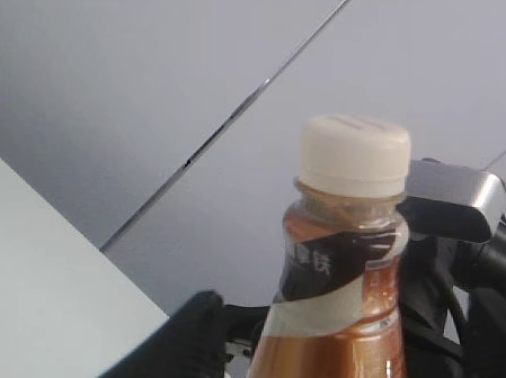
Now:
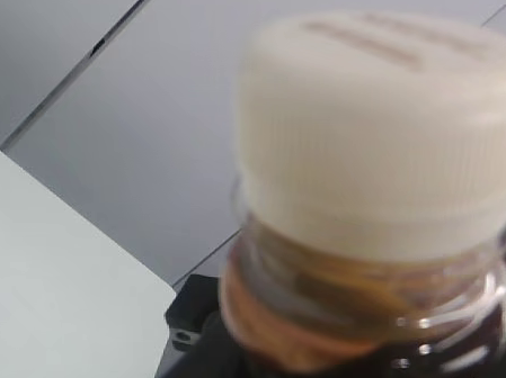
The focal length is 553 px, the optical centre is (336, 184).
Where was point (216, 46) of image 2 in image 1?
[280, 163]
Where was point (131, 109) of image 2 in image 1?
[207, 217]
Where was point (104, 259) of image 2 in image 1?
hidden
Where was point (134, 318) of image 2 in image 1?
out of view
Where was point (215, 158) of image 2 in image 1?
[277, 260]
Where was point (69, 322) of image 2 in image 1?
out of view
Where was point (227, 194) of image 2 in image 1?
hidden
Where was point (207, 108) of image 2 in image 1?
[271, 216]
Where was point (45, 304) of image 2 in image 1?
out of view
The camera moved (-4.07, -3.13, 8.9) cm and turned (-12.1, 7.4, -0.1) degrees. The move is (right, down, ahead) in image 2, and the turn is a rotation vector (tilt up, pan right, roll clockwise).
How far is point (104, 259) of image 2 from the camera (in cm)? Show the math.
In image 1: hidden, so can't triangulate
Depth by eye ≈ 69.7 cm
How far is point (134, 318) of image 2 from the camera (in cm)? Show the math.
In image 1: out of view, so can't triangulate
Depth by eye ≈ 66.7 cm
